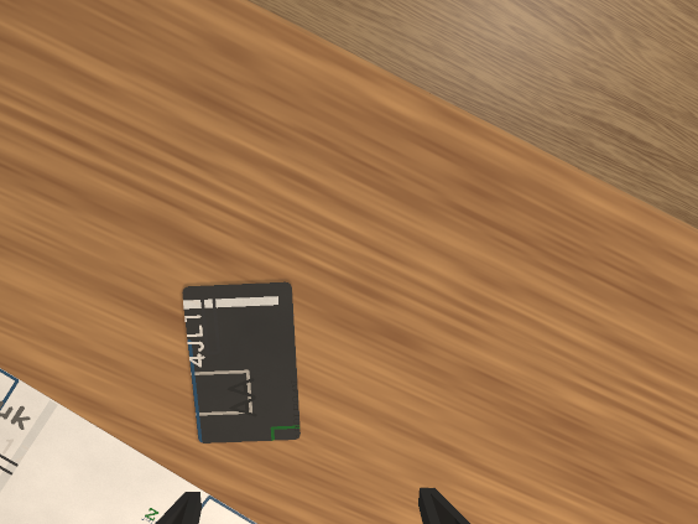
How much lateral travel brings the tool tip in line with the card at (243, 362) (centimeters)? left: 3.2 cm
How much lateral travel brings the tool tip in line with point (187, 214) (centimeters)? left: 5.7 cm
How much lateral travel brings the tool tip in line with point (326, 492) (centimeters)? right: 1.0 cm
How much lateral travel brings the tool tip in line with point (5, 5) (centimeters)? left: 13.1 cm
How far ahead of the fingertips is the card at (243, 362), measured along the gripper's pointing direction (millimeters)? about 125 mm
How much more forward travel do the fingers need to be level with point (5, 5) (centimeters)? about 14.9 cm
